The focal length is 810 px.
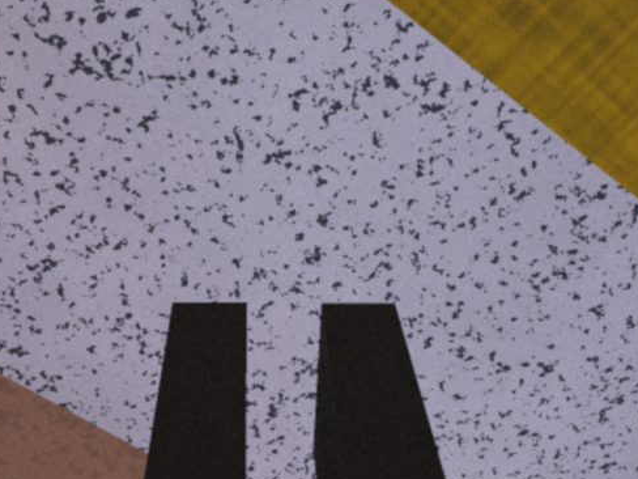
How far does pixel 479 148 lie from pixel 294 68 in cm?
4.3

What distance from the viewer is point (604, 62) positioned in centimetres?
16.7

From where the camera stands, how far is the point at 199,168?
170mm

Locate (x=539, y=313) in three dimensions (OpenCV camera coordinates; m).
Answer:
(0.053, 0.018, 0.196)

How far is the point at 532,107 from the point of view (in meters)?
0.170

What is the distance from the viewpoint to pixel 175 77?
16.0 centimetres

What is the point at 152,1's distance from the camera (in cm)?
15.3

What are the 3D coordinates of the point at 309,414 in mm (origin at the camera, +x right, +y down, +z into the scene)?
(-3, 45, 205)

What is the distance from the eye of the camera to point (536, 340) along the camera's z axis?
20.0 cm

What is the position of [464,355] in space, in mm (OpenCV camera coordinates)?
(36, 29, 200)

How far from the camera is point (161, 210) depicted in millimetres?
174

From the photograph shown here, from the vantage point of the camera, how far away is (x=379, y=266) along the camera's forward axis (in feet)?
0.609

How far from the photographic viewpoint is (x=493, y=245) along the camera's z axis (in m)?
0.185
